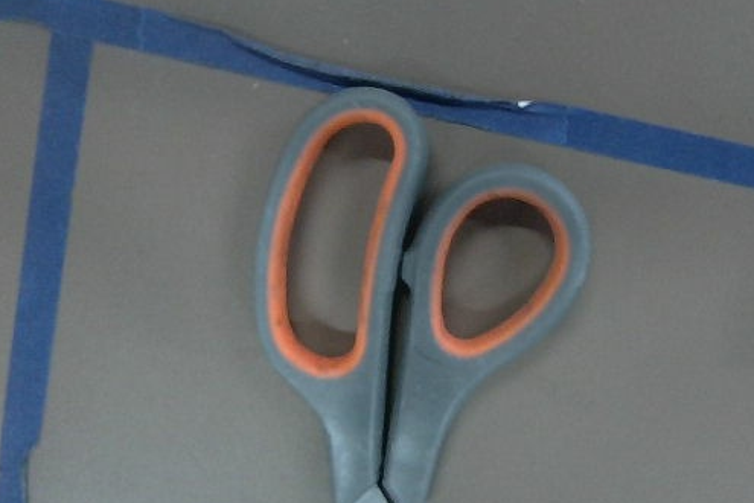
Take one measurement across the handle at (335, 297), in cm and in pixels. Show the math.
True size ≈ 3.3 cm
Endpoints: (256, 286), (390, 306)
Size in pixels = √((390 - 256)² + (306 - 286)²) = 135 px
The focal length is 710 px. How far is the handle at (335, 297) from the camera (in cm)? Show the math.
Distance from the camera = focal length × true size / size in pixels = 710 × 3.3 / 135 = 17.4 cm
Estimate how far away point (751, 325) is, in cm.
18.3
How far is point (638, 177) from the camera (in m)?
0.175
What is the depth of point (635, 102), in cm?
17.2
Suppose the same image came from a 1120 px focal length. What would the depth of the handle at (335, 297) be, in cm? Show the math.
Distance from the camera = focal length × true size / size in pixels = 1120 × 3.3 / 135 = 27.4 cm
